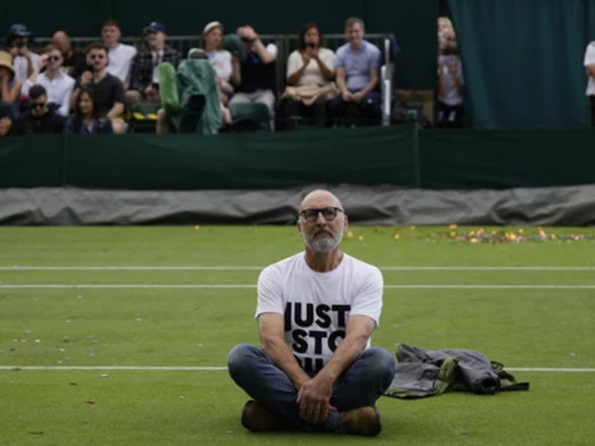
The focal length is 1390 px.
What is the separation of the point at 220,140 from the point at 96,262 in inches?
214

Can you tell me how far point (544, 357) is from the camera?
9.32m

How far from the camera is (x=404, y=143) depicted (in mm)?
20285

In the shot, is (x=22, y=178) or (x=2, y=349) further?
(x=22, y=178)

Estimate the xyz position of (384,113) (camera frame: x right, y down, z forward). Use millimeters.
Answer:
(1374, -1741, 21975)

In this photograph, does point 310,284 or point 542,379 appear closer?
point 310,284

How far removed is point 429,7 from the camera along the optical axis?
82.2ft

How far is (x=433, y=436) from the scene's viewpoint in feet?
22.4

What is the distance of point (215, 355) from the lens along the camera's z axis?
9467mm

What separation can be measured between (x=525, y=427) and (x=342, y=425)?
3.12ft

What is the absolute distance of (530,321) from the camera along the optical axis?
10954mm

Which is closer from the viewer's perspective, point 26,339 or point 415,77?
point 26,339

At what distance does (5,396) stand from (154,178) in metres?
12.7

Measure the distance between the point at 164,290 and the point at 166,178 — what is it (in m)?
7.62

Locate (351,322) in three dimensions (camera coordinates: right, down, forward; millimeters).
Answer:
(270, 495, 6880)

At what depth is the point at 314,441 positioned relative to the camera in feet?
22.3

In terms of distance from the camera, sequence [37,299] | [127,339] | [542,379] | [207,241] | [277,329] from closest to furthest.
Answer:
1. [277,329]
2. [542,379]
3. [127,339]
4. [37,299]
5. [207,241]

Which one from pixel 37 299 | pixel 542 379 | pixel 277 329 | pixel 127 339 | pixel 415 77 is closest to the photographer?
pixel 277 329

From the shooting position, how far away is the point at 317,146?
20.4 meters

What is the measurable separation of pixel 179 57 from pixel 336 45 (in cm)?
300

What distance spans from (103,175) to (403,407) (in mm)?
13530

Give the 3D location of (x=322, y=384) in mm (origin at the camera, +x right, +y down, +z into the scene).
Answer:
(122, 778, 6700)

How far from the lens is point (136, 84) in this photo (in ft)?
75.3
